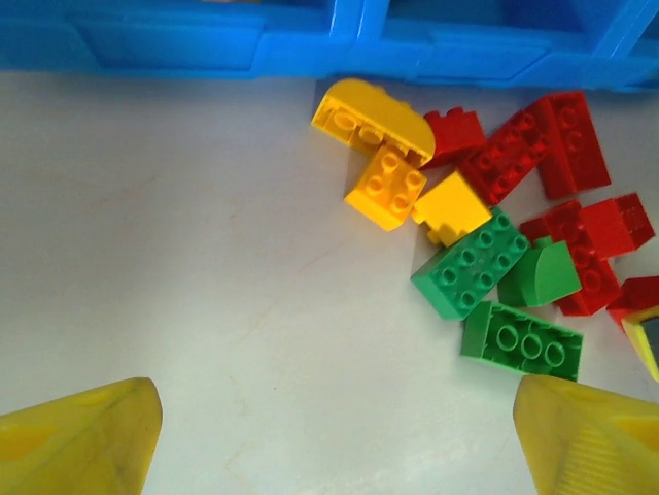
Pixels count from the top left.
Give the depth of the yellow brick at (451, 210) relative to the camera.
22cm or so.
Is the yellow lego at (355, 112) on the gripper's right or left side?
right
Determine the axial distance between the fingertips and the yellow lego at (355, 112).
Around 14cm forward.
